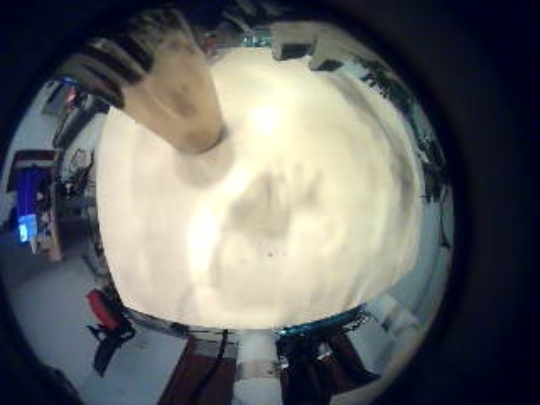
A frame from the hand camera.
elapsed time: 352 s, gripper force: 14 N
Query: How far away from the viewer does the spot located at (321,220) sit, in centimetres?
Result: 18.9
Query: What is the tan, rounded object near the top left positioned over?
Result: The bright, pale surface
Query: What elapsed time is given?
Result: The elapsed time given is 352 s.
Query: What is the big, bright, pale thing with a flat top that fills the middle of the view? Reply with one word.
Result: Table
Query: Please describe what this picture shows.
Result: A round, fisheye view shows a bright, pale surface with a tan, rounded object over its upper left part, and a cluttered room around the edges.
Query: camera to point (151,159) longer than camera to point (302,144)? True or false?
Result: true
